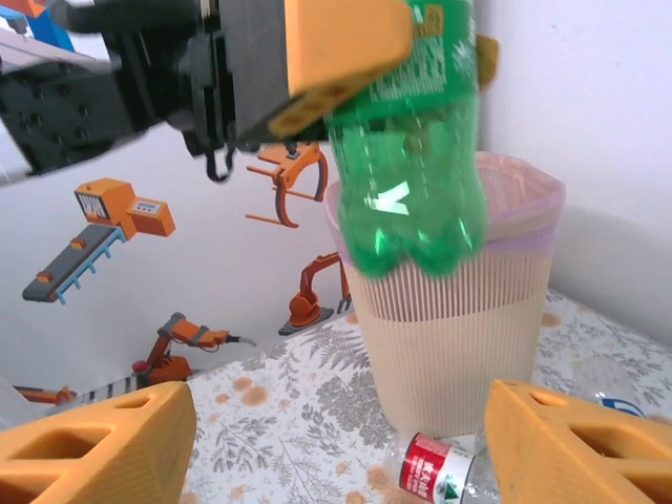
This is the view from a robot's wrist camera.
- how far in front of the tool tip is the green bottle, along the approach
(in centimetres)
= 7.9
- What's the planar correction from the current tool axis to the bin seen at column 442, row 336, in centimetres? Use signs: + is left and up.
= [-11.1, -20.2]
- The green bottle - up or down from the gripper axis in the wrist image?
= up
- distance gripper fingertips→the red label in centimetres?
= 39.8
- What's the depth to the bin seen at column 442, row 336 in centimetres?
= 43.6
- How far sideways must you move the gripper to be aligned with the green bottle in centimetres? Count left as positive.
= -2.2
